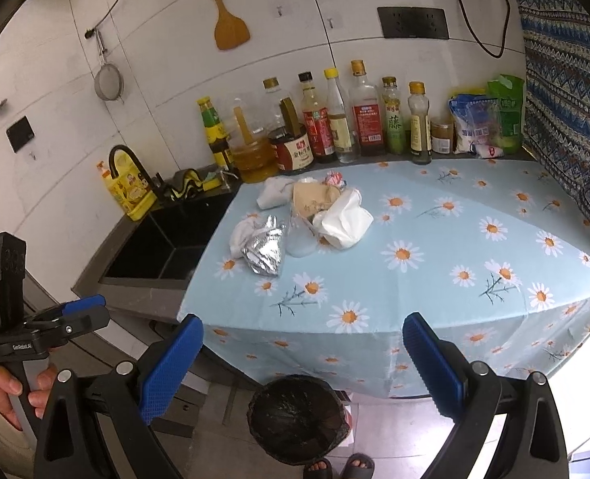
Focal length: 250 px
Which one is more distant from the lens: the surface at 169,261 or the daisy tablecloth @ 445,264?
The surface at 169,261.
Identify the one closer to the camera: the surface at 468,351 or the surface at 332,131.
The surface at 468,351.
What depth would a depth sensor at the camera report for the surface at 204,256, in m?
0.492 m.
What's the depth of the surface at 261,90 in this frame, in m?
0.579 m.
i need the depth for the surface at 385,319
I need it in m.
0.295 m.
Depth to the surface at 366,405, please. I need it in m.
0.880 m.
